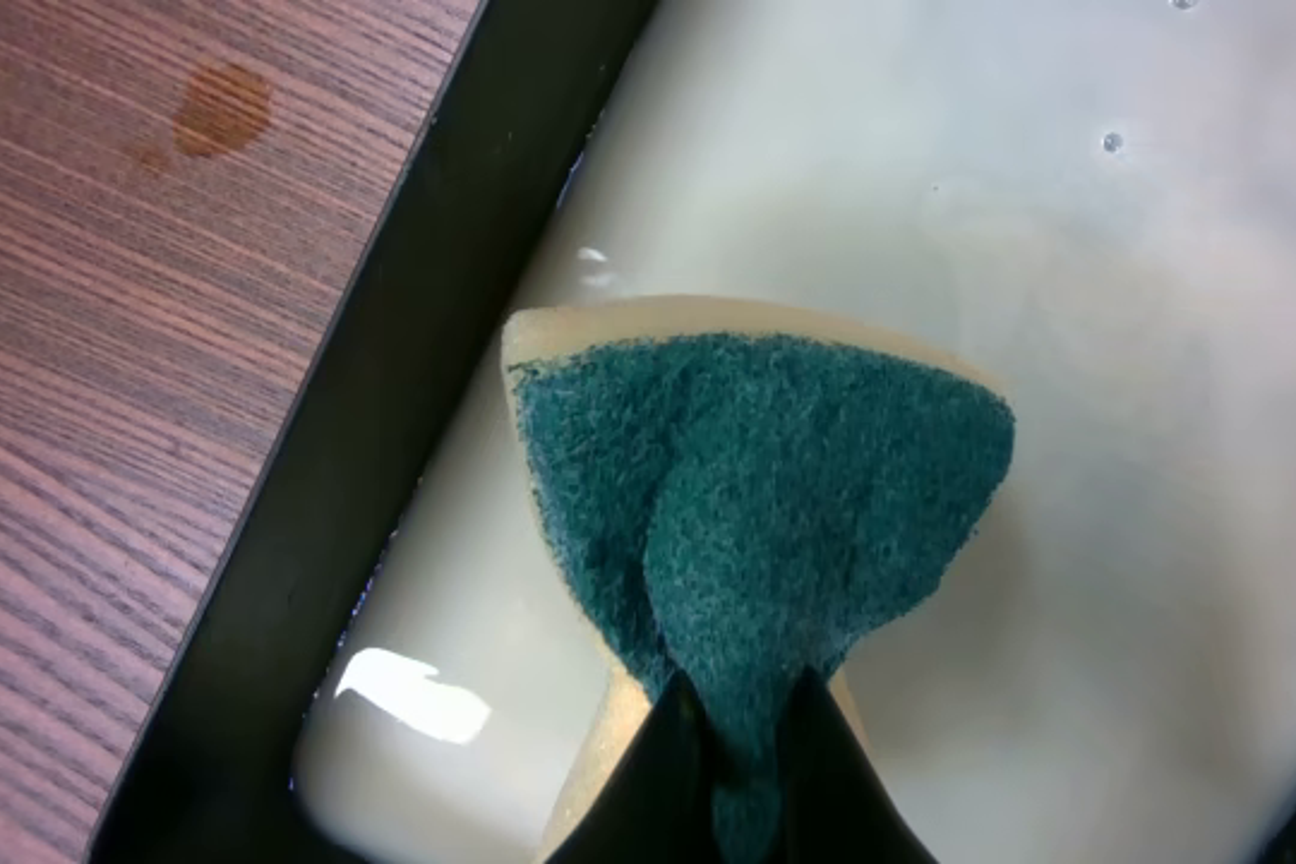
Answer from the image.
**Question:** Set the gripper width for the small stain at pixel column 222, row 102: how wide is it? (Unit: centimeters) No need to be exact. Tell me briefly.
**Answer:** Roughly 2cm.

**Question:** how far is the small dark-rimmed tray at pixel column 462, row 313 from the small stain at pixel column 222, row 102 in real life
(Unit: centimeters) No need to be exact. Tell me briefly.
**Answer:** About 7cm.

**Question:** For the green-topped sponge at pixel column 750, row 517 and the small stain at pixel column 222, row 102, whose distance to the camera is larger? Tell me briefly.
**Answer:** I'd go with the small stain.

